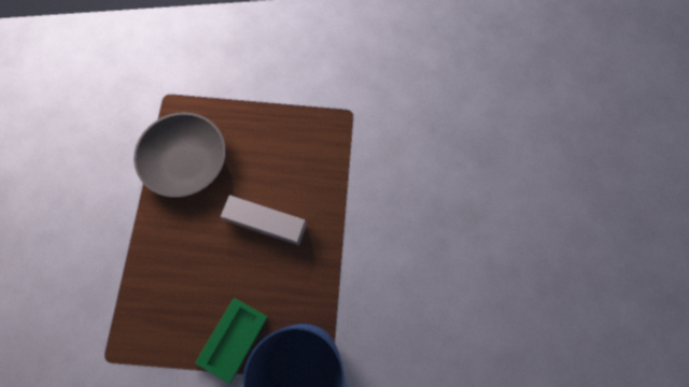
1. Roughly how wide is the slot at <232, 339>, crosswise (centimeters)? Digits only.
2.5
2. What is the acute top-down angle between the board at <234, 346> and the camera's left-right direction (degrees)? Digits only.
62
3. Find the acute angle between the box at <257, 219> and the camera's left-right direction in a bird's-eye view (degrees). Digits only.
18
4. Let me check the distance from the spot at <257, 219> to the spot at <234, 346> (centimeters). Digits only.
16.1
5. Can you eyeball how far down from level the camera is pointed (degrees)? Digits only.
74
